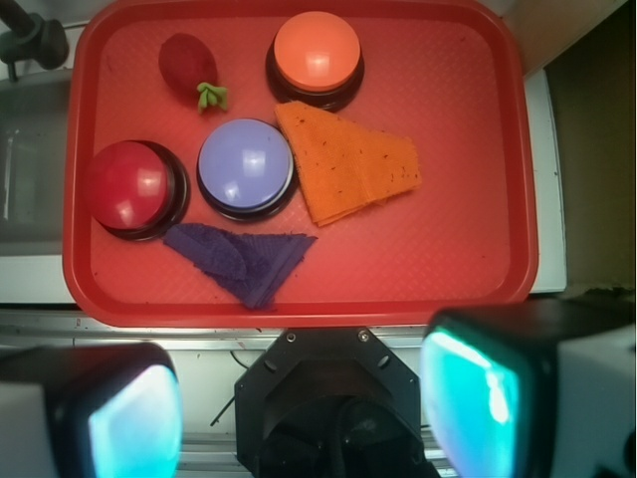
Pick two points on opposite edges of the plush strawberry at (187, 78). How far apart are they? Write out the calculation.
Physical size: about 4.6 cm
Edge pixels: (170, 87), (215, 65)
Size in pixels = sqrt((215 - 170)^2 + (87 - 65)^2) = 50 px
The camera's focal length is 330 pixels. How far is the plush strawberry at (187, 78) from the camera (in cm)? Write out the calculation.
Depth = focal length * physical size / size in pixels = 330 * 4.6 / 50 = 30.4 cm
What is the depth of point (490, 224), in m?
0.318
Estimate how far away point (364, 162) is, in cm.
29.8
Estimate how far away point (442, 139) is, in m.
0.322
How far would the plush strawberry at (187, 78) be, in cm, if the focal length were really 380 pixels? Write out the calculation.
Depth = focal length * physical size / size in pixels = 380 * 4.6 / 50 = 35.0 cm
